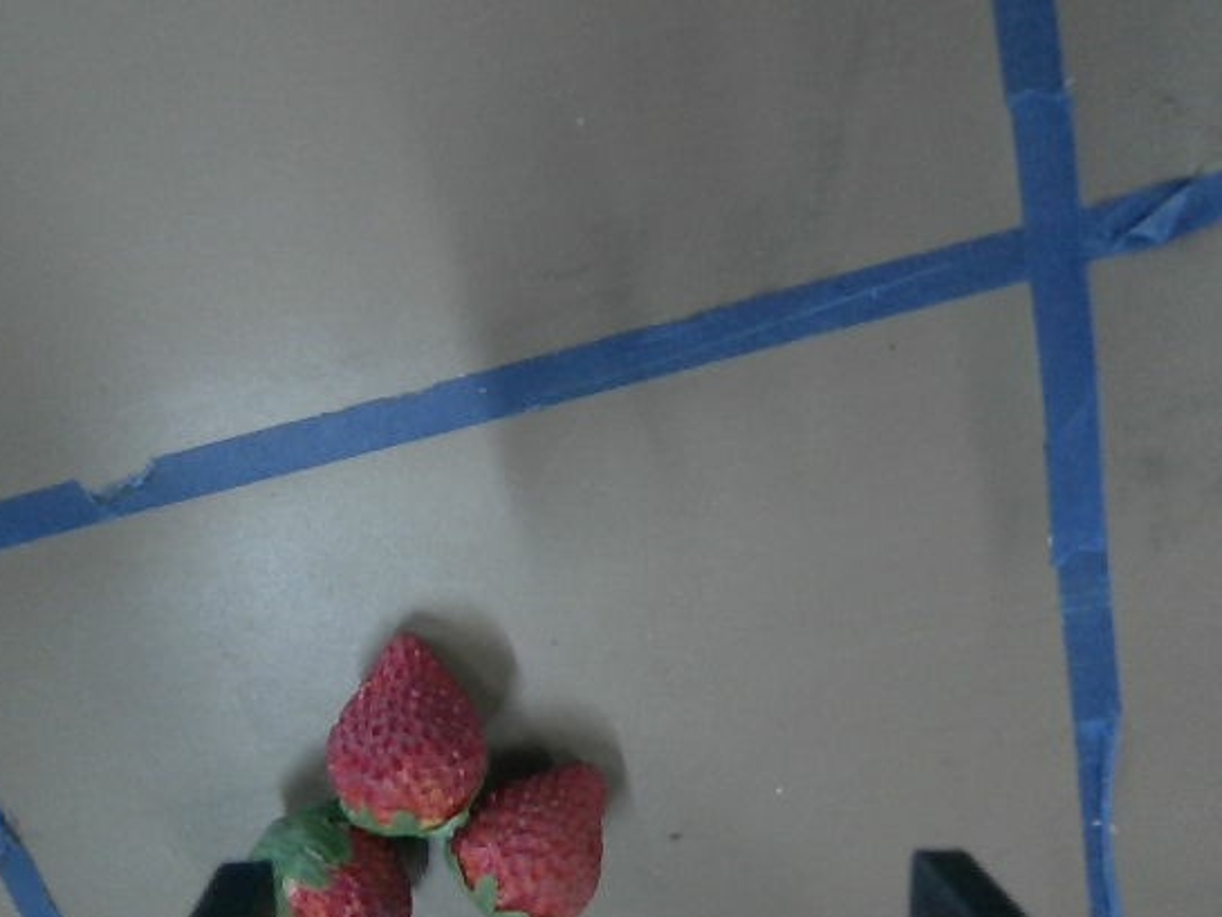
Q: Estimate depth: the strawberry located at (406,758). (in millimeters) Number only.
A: 198
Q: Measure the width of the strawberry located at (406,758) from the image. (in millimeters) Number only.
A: 31
